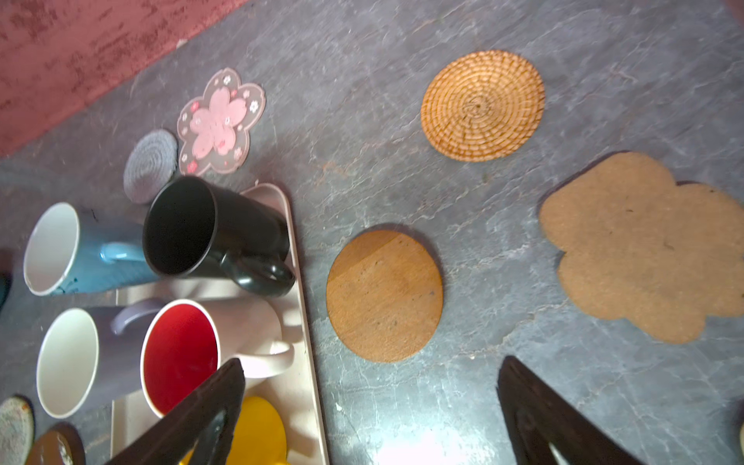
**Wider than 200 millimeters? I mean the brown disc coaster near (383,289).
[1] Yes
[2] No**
2

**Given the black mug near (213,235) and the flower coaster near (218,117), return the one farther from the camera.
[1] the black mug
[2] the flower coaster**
2

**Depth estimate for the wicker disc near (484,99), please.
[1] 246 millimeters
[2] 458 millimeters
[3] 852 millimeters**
1

